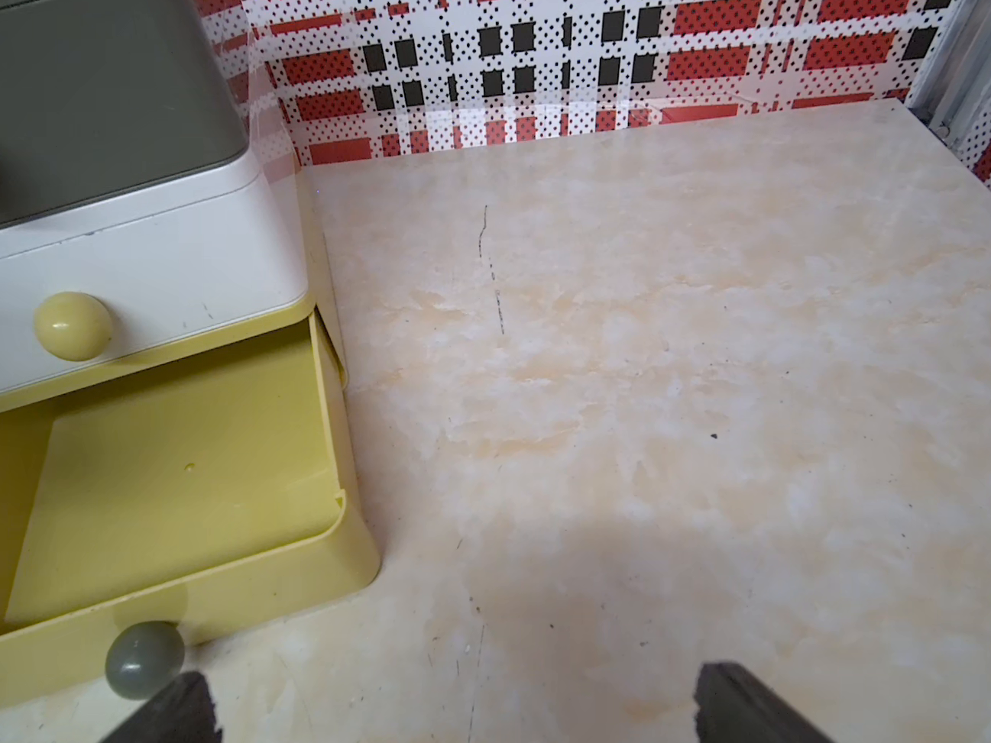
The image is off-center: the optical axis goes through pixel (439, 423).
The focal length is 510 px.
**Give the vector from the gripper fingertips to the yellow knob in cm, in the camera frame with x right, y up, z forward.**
(-16.6, 9.0, 12.8)

